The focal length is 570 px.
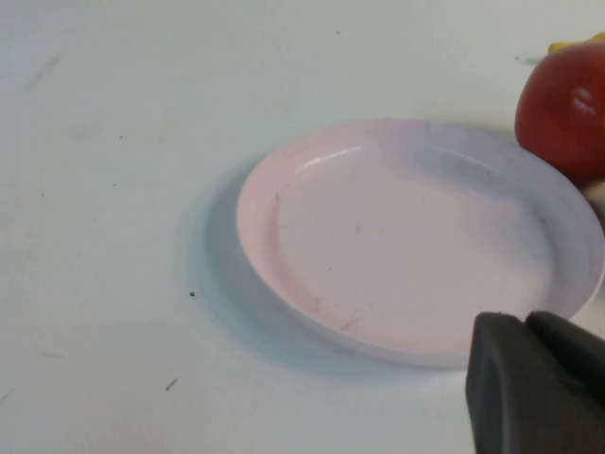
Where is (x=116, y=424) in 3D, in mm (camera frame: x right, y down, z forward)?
(-72, 73, 230)

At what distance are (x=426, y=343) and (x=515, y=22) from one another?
395 millimetres

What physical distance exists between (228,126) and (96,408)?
21.8 centimetres

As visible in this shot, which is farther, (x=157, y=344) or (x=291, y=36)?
(x=291, y=36)

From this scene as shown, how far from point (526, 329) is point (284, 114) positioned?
0.324 meters

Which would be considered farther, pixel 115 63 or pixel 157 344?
pixel 115 63

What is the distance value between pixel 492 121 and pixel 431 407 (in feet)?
0.784

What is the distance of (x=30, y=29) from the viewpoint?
1.629 ft

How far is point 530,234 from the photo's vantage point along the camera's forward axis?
31.4 cm

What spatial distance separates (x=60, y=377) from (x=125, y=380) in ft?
0.089

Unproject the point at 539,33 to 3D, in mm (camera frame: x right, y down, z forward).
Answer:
(214, -184, 516)

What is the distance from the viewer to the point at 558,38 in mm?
510

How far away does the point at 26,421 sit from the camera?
23.0 cm

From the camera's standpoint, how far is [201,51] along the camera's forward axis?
473 millimetres

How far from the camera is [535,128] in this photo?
1.080 ft

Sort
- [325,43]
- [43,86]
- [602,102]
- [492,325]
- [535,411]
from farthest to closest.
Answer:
[325,43]
[43,86]
[602,102]
[492,325]
[535,411]

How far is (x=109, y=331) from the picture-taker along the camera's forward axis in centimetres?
26.3

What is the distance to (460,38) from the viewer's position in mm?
505

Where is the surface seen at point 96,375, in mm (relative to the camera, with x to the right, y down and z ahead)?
(-86, 58, 246)

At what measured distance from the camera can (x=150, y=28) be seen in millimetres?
502

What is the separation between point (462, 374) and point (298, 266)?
9.4 cm

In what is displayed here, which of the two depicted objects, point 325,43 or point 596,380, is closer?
point 596,380

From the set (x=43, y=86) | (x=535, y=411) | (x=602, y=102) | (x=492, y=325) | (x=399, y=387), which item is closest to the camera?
(x=535, y=411)
